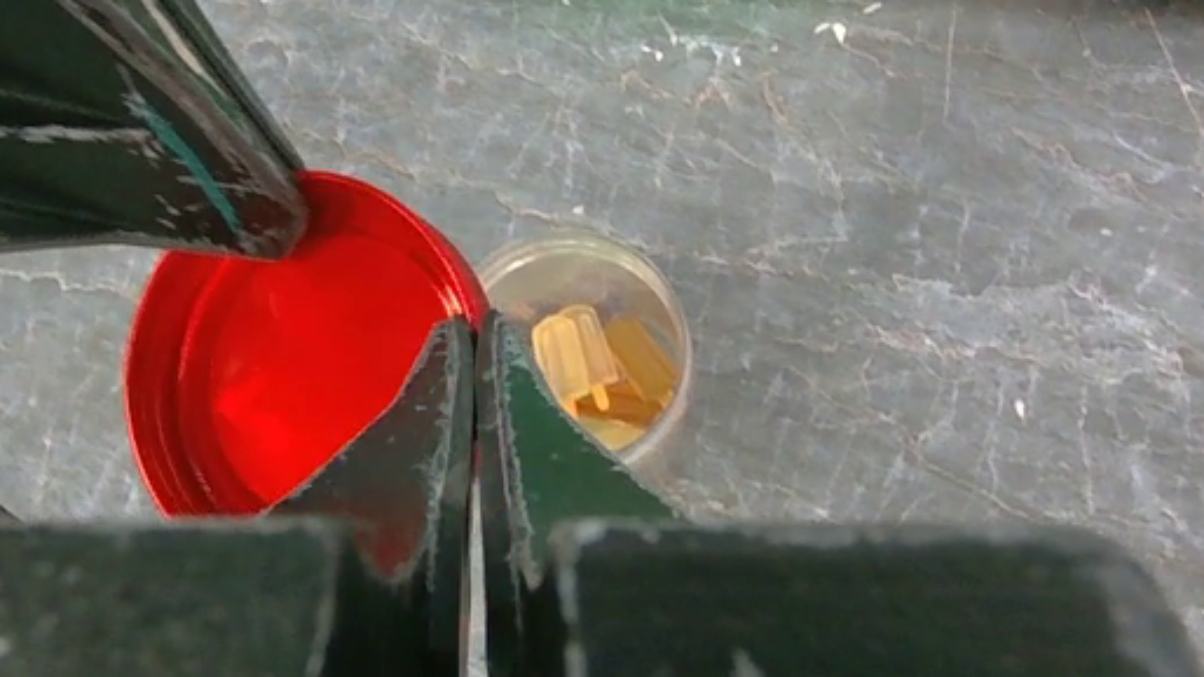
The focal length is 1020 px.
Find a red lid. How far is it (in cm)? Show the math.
Pixel: (277, 343)
Opposite edges: (137, 457), (410, 211)
Apparent size = sqrt((410 - 137)^2 + (457 - 211)^2) = 367 px
Actual size ≈ 5.9 cm
Depth = focal length * actual size / apparent size = 1020 * 5.9 / 367 = 16.4 cm
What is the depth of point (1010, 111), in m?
0.382
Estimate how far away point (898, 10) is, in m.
0.405
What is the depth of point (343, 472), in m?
0.091
